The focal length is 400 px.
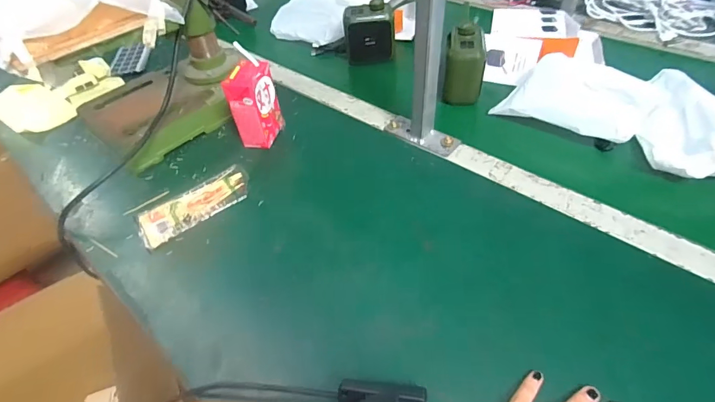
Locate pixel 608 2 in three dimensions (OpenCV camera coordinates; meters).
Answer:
(0.477, -0.378, 0.754)

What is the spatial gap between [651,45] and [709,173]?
37.2 centimetres

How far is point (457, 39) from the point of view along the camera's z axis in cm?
58.3

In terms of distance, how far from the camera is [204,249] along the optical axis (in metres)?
0.47

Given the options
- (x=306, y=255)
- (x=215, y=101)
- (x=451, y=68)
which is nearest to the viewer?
(x=306, y=255)

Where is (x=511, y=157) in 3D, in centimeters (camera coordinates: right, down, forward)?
(25.5, -7.2, 65.6)

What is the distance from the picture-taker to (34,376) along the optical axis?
47.65 inches

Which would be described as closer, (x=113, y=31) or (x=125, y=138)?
(x=113, y=31)

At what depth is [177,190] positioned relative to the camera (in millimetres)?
546

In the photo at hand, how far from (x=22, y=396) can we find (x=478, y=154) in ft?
4.97

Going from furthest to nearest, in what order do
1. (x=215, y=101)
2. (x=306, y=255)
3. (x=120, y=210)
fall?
(x=215, y=101), (x=120, y=210), (x=306, y=255)

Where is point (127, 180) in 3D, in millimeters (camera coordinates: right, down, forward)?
(-324, -29, 560)

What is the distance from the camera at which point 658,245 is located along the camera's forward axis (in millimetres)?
420

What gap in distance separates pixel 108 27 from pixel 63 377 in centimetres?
129.8

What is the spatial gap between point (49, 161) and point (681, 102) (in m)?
0.90

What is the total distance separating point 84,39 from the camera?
0.47m

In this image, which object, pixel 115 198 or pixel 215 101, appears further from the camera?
pixel 215 101

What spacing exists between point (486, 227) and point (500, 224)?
1.7cm

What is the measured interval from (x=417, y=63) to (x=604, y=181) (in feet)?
1.07

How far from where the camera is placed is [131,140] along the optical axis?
0.56 m

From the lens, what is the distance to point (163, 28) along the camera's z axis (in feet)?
1.71

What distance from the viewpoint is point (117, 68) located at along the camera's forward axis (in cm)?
79.7

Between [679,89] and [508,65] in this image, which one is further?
[508,65]
